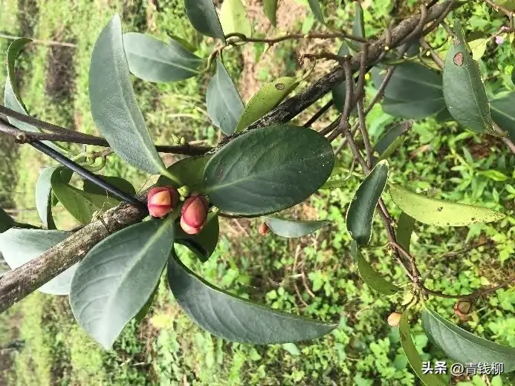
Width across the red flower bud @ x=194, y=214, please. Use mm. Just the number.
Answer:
14
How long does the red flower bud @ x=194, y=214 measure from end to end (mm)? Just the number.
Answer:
20
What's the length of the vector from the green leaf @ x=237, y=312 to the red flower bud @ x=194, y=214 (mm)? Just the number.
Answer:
59
